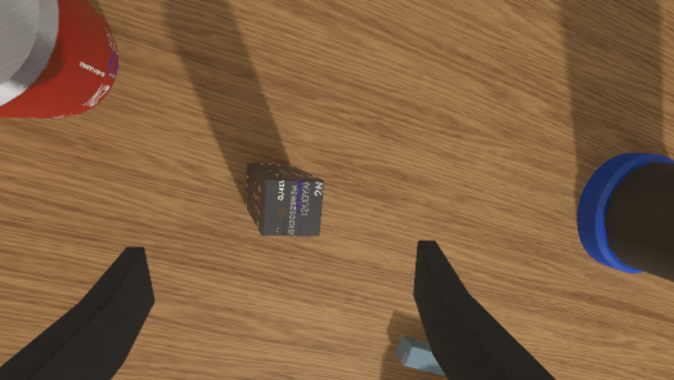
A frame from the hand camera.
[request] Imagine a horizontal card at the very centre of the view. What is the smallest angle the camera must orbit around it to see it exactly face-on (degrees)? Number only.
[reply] 19
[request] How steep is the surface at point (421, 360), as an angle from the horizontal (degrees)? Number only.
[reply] 0
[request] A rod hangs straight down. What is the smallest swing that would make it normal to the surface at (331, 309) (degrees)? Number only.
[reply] 0
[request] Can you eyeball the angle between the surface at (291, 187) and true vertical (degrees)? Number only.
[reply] 88
